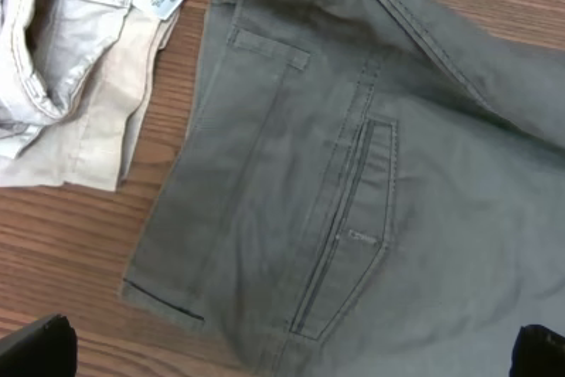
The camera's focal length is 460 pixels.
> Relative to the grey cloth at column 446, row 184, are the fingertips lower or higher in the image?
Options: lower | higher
lower
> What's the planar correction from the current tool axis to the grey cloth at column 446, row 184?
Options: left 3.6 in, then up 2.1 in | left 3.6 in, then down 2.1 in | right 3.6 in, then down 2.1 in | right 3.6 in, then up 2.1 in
right 3.6 in, then down 2.1 in
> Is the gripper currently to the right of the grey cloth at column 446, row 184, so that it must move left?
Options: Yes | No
No
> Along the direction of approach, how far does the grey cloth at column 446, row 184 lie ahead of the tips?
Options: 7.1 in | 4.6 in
7.1 in
